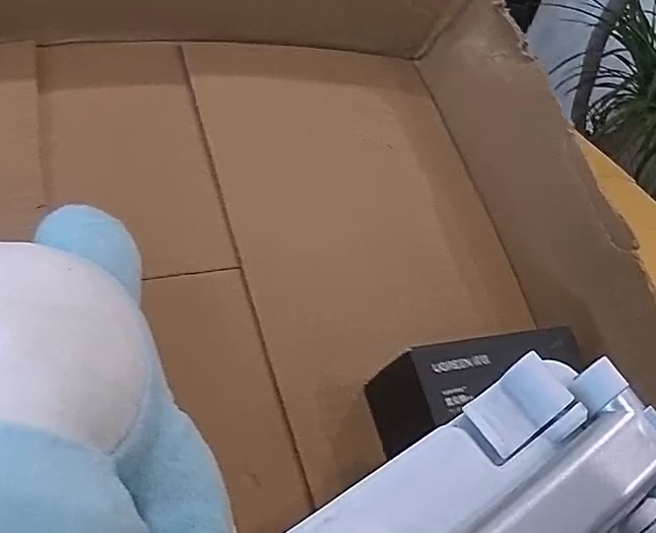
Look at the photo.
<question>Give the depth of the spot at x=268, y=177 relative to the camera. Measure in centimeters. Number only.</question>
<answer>32.6</answer>
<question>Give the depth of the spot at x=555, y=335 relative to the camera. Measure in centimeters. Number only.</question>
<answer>28.6</answer>
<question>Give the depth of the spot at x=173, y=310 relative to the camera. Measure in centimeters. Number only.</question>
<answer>26.7</answer>
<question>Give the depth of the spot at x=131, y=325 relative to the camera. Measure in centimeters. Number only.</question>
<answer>18.9</answer>
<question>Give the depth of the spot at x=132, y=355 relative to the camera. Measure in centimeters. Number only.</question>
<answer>17.9</answer>
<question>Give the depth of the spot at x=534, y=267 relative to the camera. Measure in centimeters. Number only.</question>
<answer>35.2</answer>
